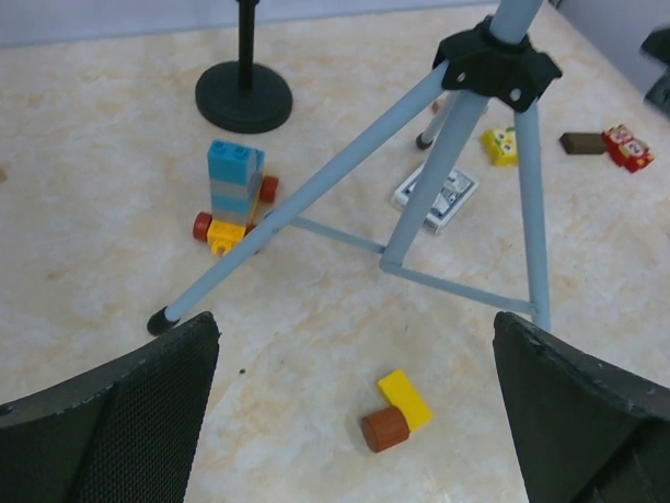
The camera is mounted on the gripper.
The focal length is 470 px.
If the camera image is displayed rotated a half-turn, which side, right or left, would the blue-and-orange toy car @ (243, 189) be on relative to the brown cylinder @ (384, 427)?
right

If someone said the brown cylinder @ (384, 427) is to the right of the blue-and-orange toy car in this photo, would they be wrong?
no

